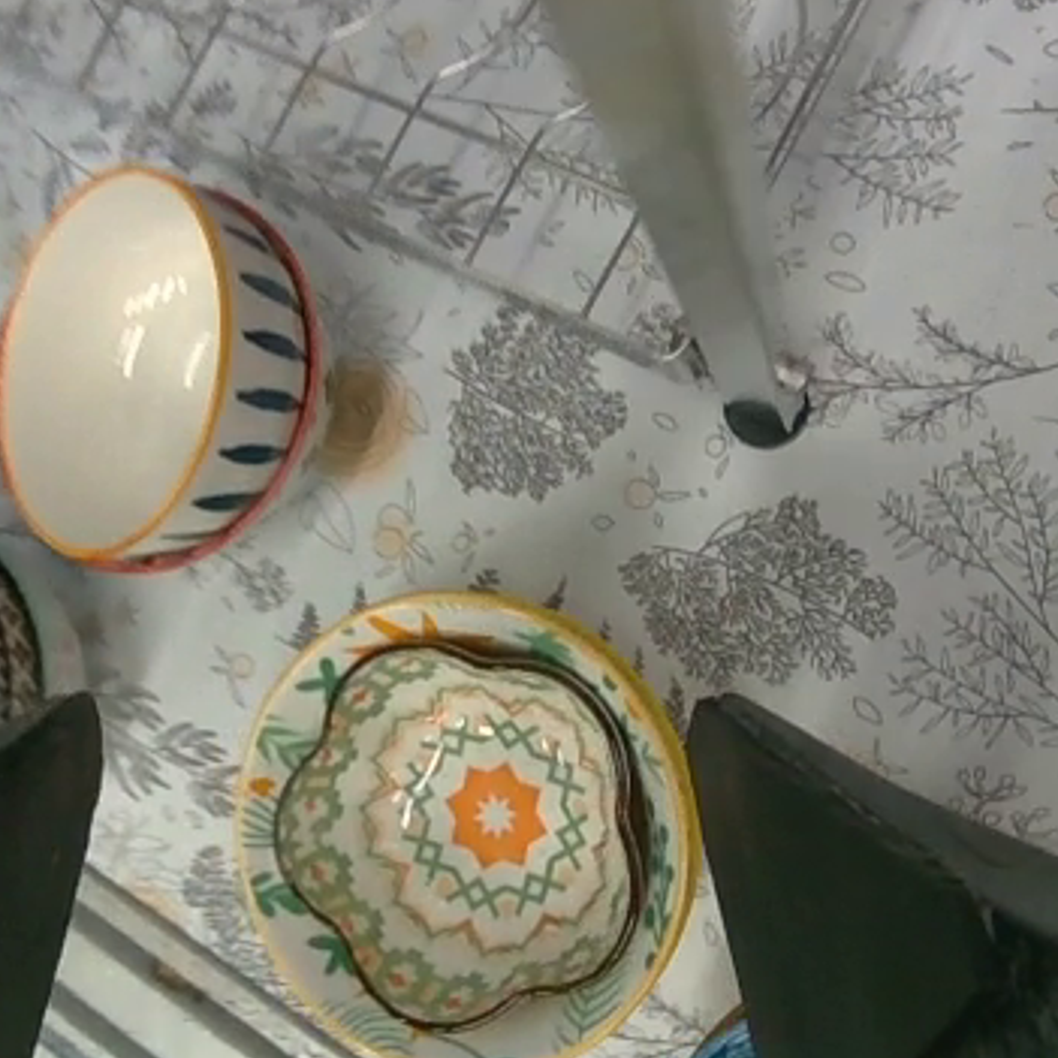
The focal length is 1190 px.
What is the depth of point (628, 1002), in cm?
27.1
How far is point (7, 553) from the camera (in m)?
0.374
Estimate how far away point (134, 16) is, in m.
0.437
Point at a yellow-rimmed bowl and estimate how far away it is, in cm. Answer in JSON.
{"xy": [541, 1032], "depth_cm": 28.5}
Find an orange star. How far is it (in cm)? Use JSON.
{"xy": [492, 809], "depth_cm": 32.9}
